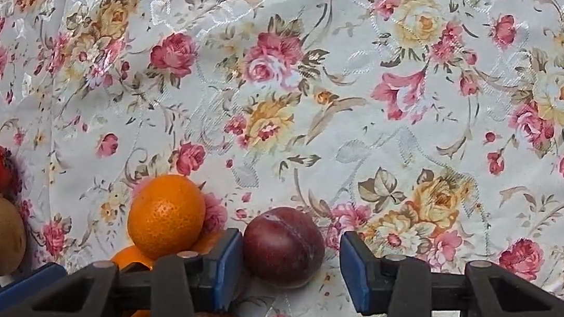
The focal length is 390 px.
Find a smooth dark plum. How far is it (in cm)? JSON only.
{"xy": [284, 244], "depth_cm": 15.6}
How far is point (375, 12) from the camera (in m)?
0.177
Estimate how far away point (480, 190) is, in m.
0.170
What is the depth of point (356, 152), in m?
0.179
